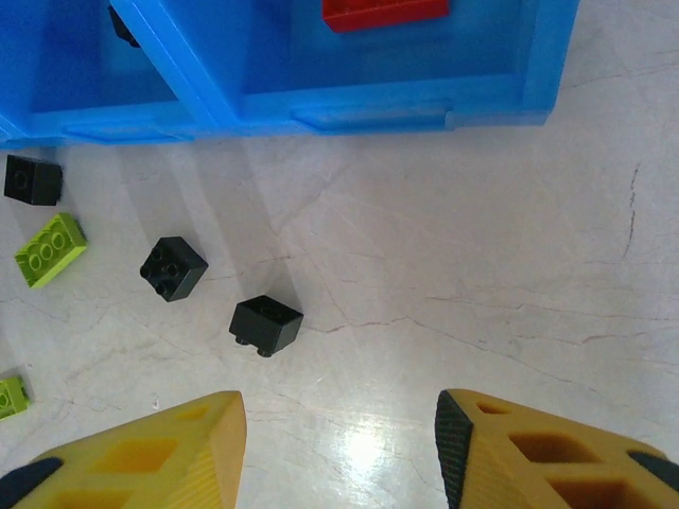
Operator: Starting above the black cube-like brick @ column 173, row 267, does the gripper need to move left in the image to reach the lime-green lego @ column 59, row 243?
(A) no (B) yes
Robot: (B)
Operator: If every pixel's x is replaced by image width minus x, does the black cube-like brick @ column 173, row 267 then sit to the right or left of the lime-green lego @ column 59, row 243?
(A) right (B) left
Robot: (B)
